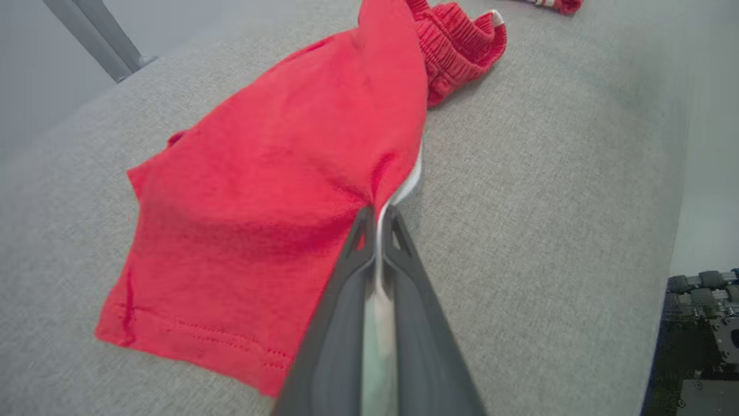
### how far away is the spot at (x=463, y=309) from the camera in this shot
Around 14 centimeters.

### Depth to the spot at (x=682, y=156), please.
Around 21 centimeters.

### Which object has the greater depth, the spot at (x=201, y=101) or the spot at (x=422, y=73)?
The spot at (x=201, y=101).

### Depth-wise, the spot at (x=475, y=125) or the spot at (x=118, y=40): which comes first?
The spot at (x=475, y=125).

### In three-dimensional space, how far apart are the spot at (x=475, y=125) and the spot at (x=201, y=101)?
Around 21 centimeters.

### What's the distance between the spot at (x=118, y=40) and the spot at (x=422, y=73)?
Around 60 centimeters.

